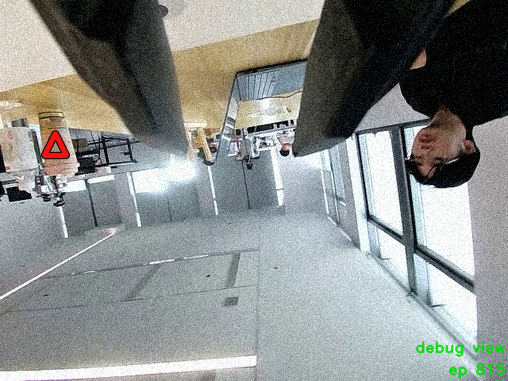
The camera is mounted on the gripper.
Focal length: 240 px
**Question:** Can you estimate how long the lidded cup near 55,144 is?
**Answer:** About 16.1 centimetres.

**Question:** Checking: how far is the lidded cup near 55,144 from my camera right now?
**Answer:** About 58.8 centimetres.

